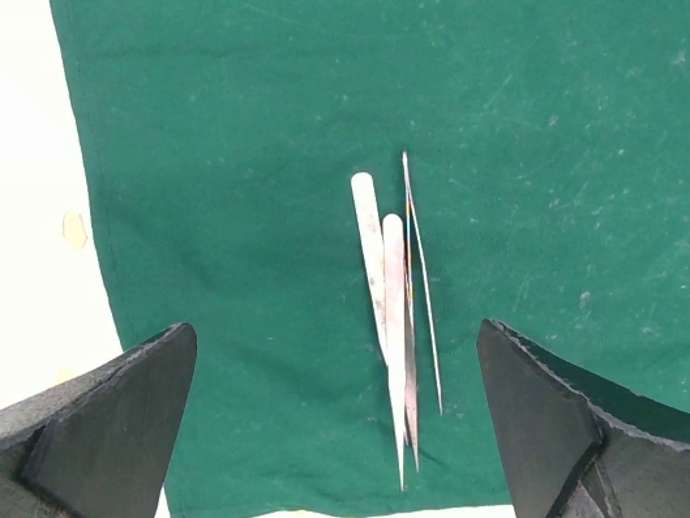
| the point at x=210, y=98 camera depth | 22.6 cm |
| the point at x=154, y=356 vs the point at x=466, y=313 farther | the point at x=466, y=313 |
| depth to the point at x=622, y=97 | 22.0 cm |
| the point at x=428, y=337 depth | 25.0 cm |
| camera range to the point at x=253, y=410 | 26.1 cm |
| viewer distance to the point at x=11, y=210 | 24.4 cm |
| Euclidean the point at x=154, y=356–the point at x=210, y=98 | 14.3 cm |
